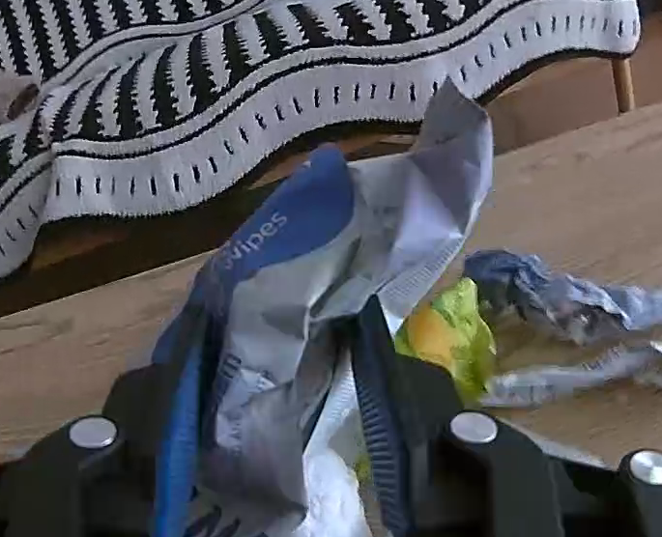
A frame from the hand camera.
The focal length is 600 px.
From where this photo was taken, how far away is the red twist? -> I can't tell, because I don't see any red twist.
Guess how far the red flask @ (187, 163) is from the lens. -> I can't see the red flask here.
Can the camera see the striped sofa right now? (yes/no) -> Yes
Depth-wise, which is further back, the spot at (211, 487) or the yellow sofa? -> I can't answer that: there isn't a yellow sofa in the photo.
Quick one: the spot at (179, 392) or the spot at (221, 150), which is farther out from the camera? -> Looks like the spot at (221, 150).
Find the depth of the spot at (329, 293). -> Roughly 11.2 cm.
